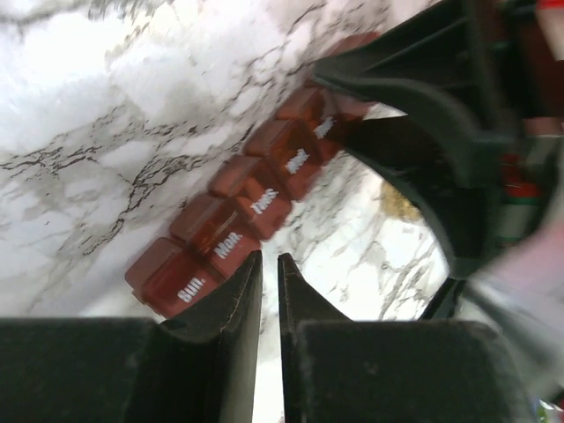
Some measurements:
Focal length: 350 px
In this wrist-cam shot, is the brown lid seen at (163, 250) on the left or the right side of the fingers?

Easy: left.

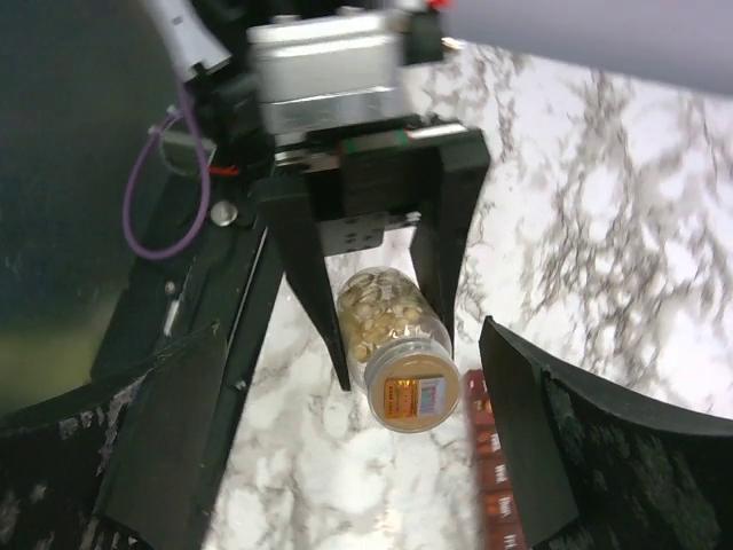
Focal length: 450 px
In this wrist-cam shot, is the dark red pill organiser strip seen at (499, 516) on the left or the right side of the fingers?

Easy: right.

